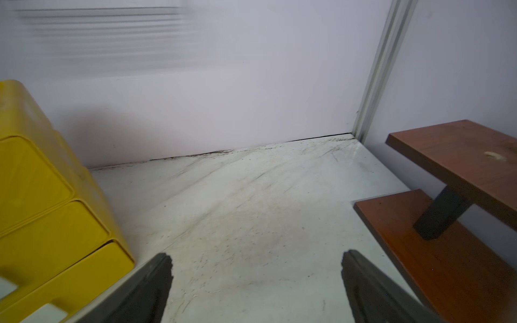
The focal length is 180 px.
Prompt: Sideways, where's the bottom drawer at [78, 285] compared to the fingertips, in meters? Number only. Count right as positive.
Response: -0.216

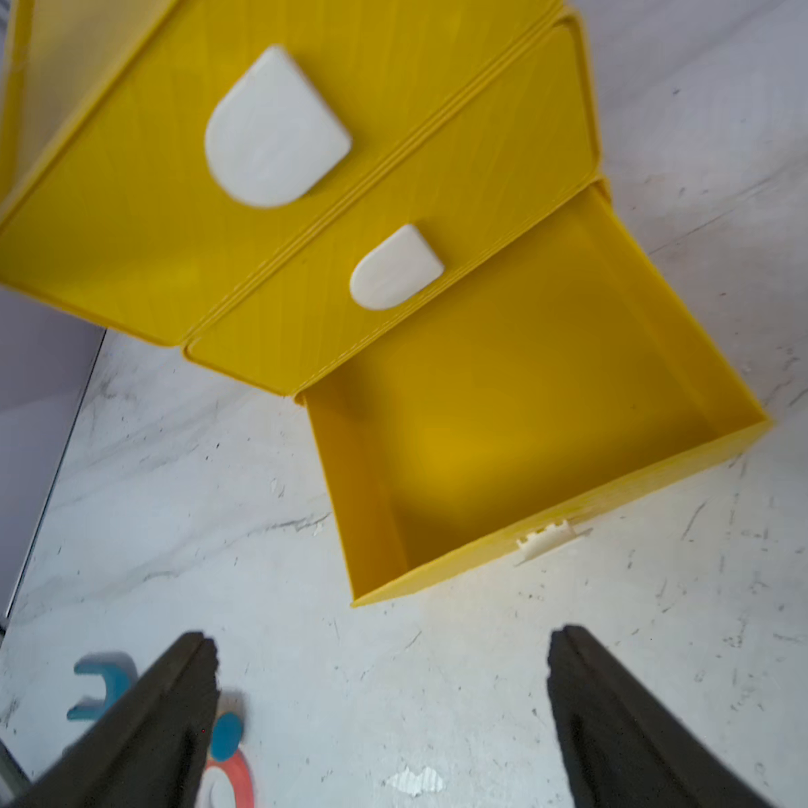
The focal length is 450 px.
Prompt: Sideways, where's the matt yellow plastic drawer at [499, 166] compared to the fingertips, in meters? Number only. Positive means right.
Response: 0.046

